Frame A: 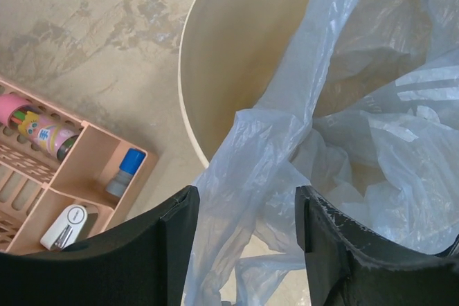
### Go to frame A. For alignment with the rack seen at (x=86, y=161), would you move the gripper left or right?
Left

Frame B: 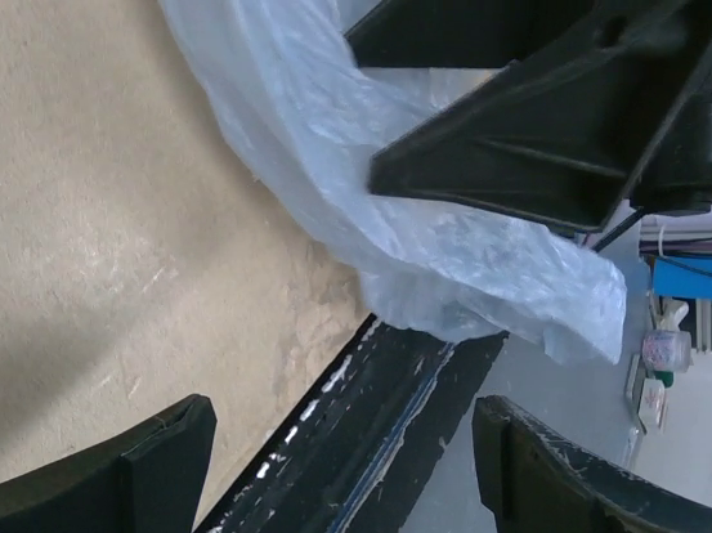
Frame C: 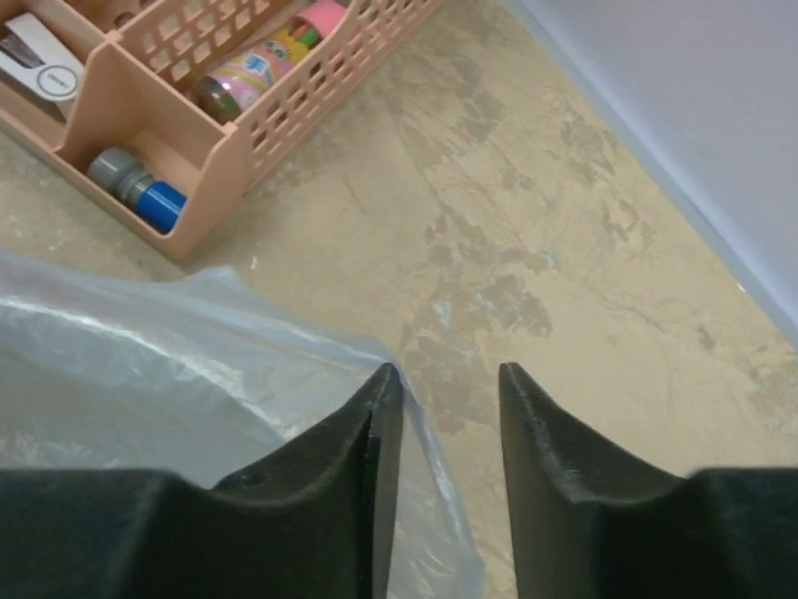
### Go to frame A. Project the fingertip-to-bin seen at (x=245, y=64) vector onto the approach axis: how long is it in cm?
16.0cm

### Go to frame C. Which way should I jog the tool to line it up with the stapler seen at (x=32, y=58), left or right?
Left

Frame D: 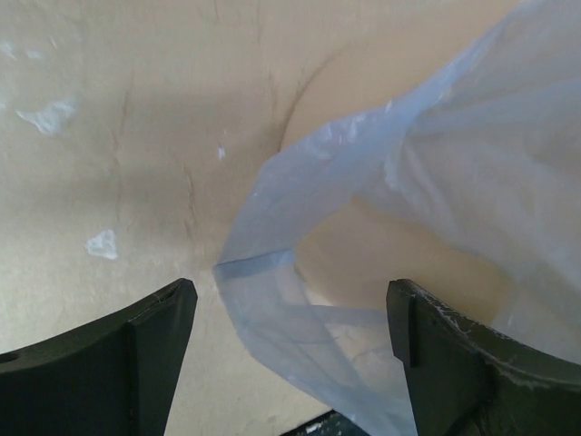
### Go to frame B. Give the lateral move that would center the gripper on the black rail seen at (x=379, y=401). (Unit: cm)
0.8cm to the right

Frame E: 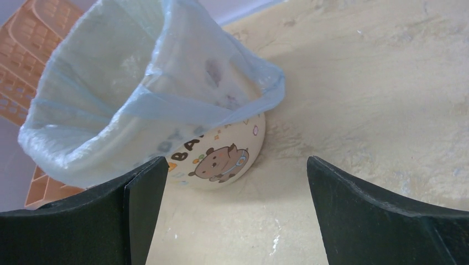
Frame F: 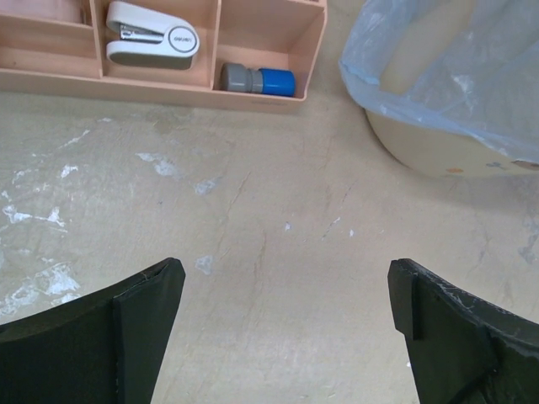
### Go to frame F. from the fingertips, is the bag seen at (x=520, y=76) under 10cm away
Nope

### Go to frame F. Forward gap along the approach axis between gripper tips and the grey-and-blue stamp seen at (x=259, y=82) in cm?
21.5cm

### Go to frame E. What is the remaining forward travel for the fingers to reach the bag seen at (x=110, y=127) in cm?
5.2cm

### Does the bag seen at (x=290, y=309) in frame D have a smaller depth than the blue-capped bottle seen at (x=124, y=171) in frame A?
Yep

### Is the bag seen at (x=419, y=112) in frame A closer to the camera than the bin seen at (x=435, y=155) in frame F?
Yep

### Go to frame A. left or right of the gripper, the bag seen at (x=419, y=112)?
Right

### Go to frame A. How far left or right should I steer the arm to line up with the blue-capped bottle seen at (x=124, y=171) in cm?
17.9cm to the left

